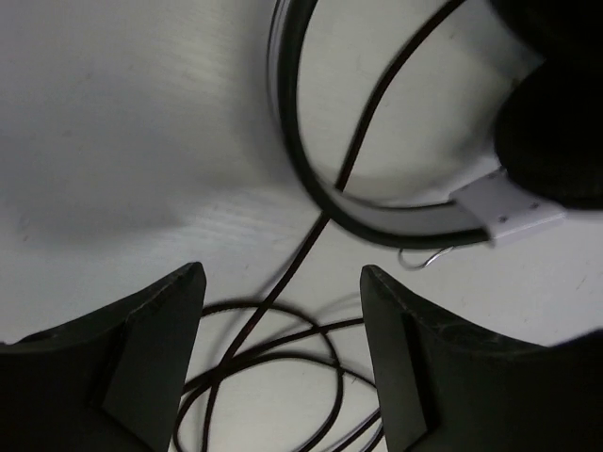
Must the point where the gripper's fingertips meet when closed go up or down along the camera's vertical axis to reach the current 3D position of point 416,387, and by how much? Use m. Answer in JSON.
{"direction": "down", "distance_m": 0.017}

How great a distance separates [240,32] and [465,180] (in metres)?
0.158

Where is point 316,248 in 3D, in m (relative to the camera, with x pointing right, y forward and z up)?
(0.012, 0.206, -0.010)

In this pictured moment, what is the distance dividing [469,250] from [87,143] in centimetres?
23.8

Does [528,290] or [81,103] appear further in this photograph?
[528,290]

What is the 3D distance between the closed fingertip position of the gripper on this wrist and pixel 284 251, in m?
0.050

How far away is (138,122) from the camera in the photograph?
0.146 m

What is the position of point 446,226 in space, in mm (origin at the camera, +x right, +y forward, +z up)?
(75, 184, 2)

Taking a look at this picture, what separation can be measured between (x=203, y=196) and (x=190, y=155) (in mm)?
20

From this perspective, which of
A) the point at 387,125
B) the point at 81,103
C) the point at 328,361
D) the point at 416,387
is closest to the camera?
the point at 416,387

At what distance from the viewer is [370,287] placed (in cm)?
12.3

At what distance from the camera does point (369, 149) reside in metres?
0.191

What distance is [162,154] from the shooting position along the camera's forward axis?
155mm

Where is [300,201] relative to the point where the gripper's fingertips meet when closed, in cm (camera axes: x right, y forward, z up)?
(0.8, 4.0, 3.1)

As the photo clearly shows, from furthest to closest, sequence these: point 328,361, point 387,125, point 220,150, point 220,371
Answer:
point 328,361 > point 220,371 > point 387,125 > point 220,150

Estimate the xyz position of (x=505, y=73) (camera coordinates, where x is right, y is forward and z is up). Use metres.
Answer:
(0.117, 0.203, 0.086)

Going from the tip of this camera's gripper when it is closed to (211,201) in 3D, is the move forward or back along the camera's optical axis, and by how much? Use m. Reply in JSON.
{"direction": "forward", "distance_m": 0.022}

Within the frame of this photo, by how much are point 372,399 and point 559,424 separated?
0.909ft

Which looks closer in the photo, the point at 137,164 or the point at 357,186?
the point at 137,164

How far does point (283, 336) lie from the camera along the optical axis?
22.6 cm

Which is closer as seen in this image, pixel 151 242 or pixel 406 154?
pixel 151 242

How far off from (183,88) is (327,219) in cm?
9.6

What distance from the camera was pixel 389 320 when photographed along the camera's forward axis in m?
0.099

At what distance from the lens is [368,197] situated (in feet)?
0.670

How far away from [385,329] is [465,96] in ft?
0.507

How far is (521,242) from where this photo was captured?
0.903 feet

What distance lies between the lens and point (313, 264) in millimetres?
210
